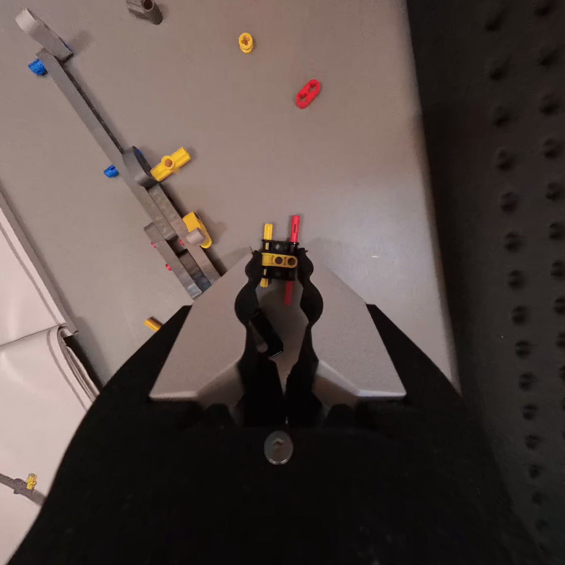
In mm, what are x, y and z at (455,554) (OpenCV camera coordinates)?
(27, 43, 37)

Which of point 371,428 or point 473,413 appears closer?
point 371,428

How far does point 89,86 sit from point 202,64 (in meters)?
0.07

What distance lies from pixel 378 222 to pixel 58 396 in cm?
23.8

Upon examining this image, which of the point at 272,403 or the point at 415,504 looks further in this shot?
the point at 272,403

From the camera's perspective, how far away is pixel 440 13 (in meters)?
0.12

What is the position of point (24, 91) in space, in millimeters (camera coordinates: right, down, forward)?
(-149, -110, 137)

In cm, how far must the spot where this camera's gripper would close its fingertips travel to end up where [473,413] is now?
16.5

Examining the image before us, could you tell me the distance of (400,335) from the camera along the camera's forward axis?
0.08 meters

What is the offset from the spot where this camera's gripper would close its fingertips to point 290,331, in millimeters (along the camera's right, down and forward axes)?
(5, 48, 9)

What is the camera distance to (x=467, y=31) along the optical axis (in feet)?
0.38

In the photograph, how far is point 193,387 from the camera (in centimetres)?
6.5

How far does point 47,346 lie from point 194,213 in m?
0.12

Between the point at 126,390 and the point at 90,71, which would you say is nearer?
the point at 126,390

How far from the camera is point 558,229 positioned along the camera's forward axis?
0.420 feet

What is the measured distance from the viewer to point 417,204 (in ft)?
0.48

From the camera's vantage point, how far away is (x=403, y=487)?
0.04 m

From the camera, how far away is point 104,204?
0.485 feet

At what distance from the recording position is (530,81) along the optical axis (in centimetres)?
11.6

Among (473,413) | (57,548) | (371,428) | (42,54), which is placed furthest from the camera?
(473,413)

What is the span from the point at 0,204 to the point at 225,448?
0.20m

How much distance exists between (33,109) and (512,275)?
291mm

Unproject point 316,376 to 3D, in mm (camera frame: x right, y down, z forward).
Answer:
(10, 28, 71)

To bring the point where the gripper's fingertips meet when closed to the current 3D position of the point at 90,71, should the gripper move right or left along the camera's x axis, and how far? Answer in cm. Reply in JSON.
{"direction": "left", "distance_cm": 11.0}

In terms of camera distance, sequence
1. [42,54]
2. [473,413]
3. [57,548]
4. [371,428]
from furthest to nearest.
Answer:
[473,413]
[42,54]
[371,428]
[57,548]

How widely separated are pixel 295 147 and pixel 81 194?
13.5cm

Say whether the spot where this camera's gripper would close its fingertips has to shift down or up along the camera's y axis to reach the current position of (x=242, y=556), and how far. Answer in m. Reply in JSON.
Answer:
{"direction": "down", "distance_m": 0.057}
